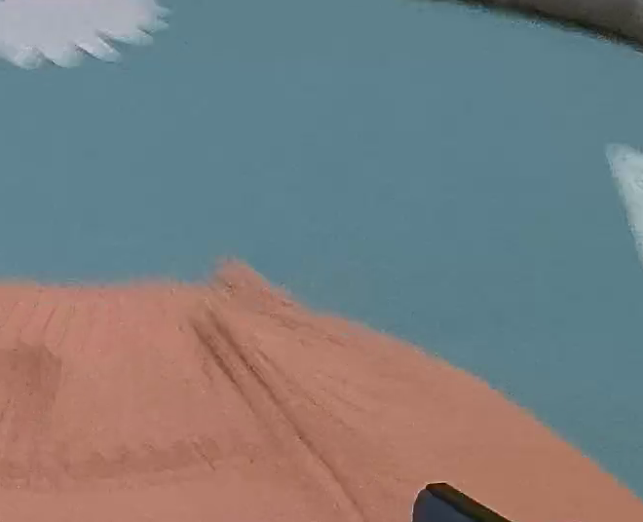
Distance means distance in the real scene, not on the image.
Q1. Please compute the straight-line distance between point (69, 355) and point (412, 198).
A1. About 16.3 cm, straight-line.

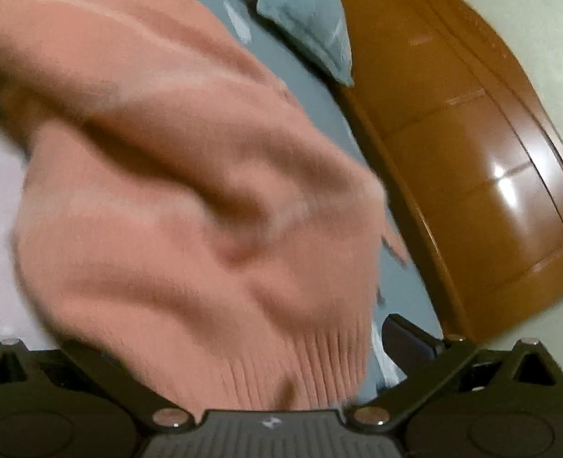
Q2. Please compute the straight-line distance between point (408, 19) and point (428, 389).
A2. About 120.7 cm, straight-line.

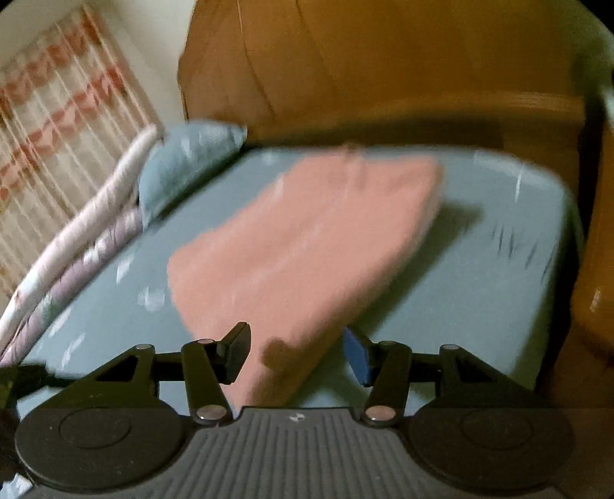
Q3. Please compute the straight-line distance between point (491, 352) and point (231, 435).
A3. About 14.6 cm, straight-line.

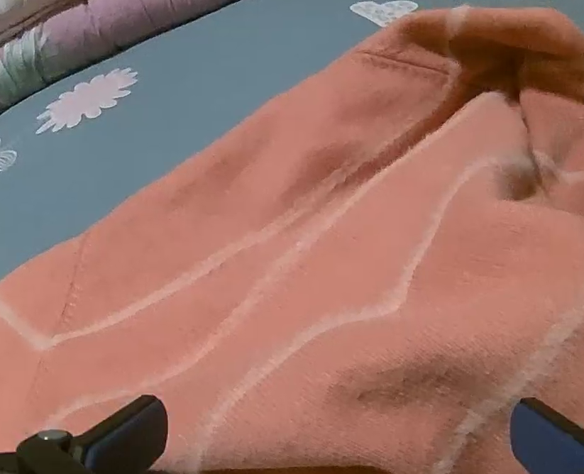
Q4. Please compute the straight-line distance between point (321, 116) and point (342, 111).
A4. About 1.5 cm, straight-line.

